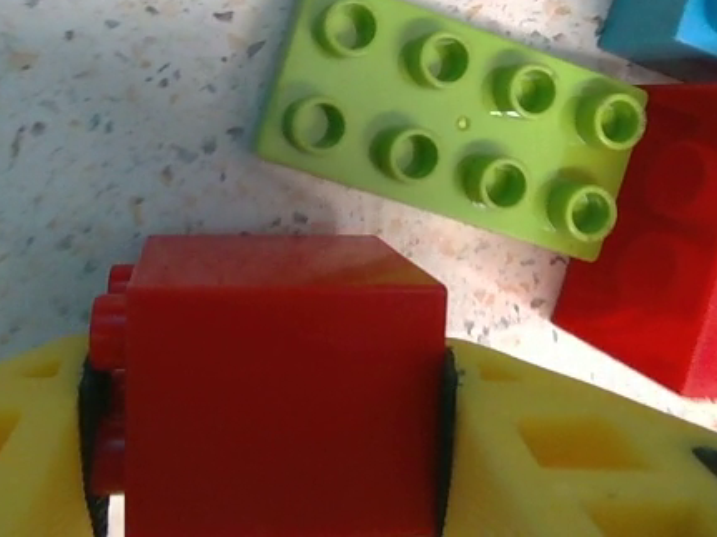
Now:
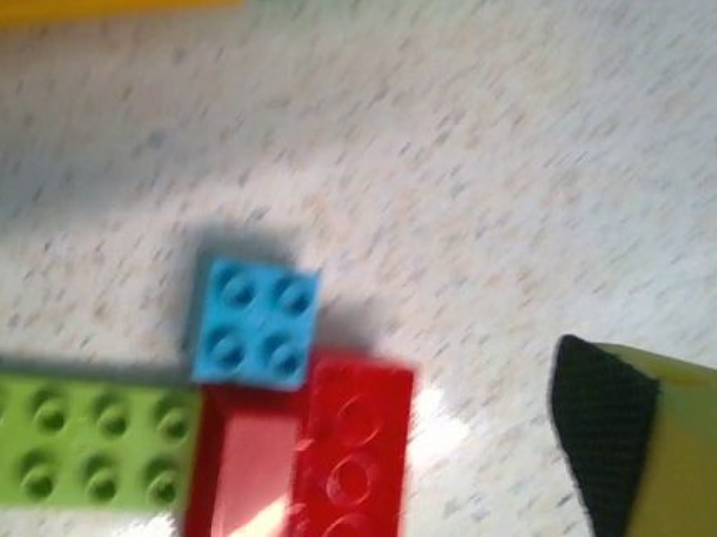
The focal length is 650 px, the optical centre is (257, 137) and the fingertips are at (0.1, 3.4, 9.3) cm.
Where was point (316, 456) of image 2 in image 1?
out of view
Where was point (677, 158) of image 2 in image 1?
out of view
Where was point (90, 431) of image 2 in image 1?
[487, 101]
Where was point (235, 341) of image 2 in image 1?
out of view
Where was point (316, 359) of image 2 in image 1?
out of view
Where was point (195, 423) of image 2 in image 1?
[637, 127]
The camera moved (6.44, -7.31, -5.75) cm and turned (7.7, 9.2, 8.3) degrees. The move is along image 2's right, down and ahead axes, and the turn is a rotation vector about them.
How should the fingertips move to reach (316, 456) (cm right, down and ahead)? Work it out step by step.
Match in image 1: out of view, so can't triangulate
Estimated depth: about 17.5 cm
Right of the camera = (x - centre x) * depth / focal length = (316 - 257) * 17.5 / 650 = 1.6 cm
Down from the camera = (y - centre y) * depth / focal length = (456 - 137) * 17.5 / 650 = 8.6 cm
Offset = (right, down, depth) - fingertips = (1.6, 8.6, 17.5) - (0.1, 3.4, 9.3) = (1.5, 5.2, 8.2) cm
Is that point where the fingertips would close? no
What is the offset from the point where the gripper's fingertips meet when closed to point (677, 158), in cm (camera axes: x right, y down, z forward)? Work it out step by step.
Match in image 1: out of view, so can't triangulate
Estimated depth: about 25.0 cm
Right of the camera: about 16.4 cm
Down from the camera: about 0.8 cm
Offset = (right, down, depth) - fingertips = (16.4, 0.8, 25.0) - (0.1, 3.4, 9.3) = (16.3, -2.6, 15.7) cm
Is that point where the fingertips would close? no
